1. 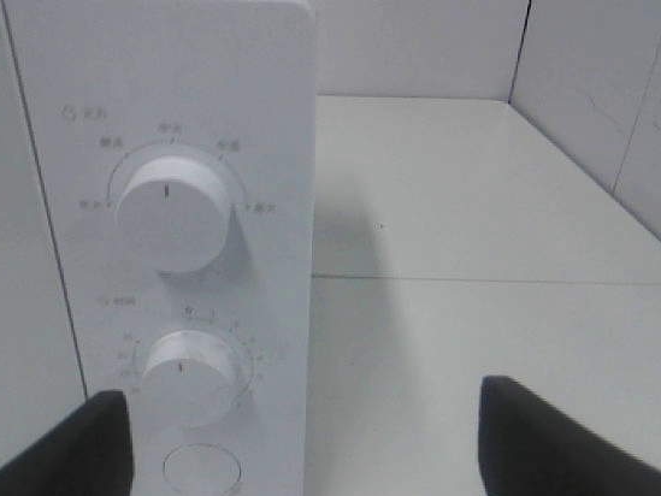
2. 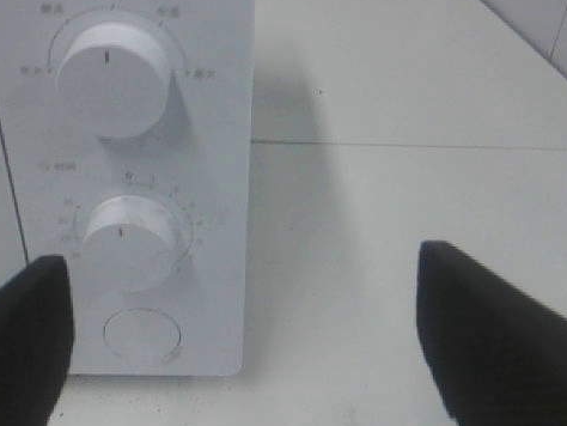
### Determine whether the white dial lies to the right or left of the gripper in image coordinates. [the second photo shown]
Left

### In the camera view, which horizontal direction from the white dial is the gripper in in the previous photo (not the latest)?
Right

